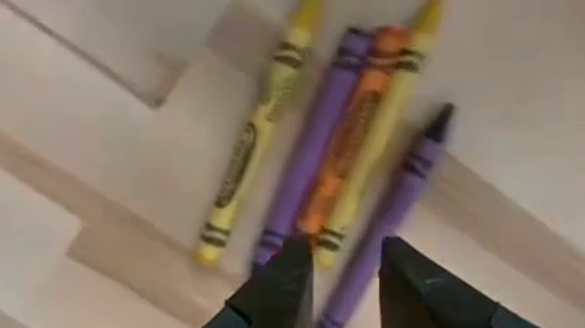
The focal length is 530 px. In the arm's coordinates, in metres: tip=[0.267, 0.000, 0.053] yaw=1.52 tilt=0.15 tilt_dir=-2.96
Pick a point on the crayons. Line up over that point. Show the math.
Crayons: at (333, 148)
Going straight down, the gripper lands at: (346, 199)
Offset right in the image ≈ -0.004 m
Offset up in the image ≈ 0.016 m
Image right, in the arm's axes = (cos(yaw), sin(yaw)) = (cos(1.52), sin(1.52)) = (0.051, 0.999)
Image up, in the arm's axes = (-sin(yaw), cos(yaw)) = (-0.999, 0.051)
Move = offset right · image right + offset up · image up = -0.004 · (0.051, 0.999) + 0.016 · (-0.999, 0.051) = (-0.016, -0.003) m
Target = tip + move = (0.267, 0.000) + (-0.016, -0.003) = (0.251, -0.003) m
Length of the move = √((-0.016)² + (-0.003)²) = 0.016 m
Lined up to begin with (within 0.02 m)? 0.016 < 0.02, so yes
